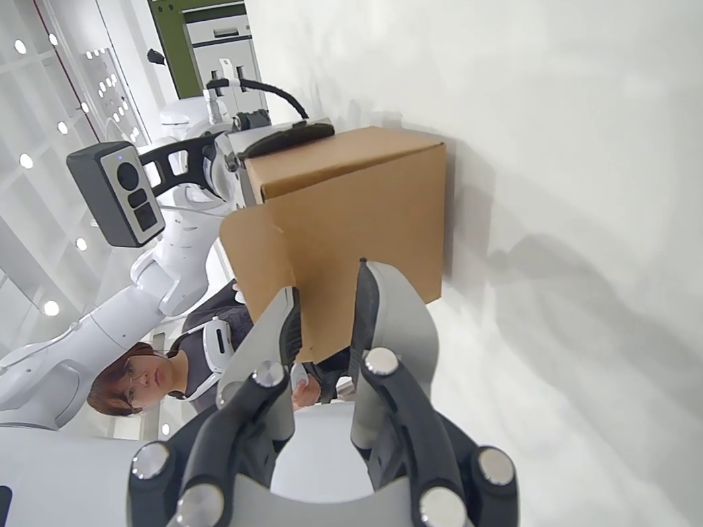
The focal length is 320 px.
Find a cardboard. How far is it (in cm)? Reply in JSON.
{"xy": [355, 195], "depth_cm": 13.0}
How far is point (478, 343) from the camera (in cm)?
16.5
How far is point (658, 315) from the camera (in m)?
0.07
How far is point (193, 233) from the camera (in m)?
0.43
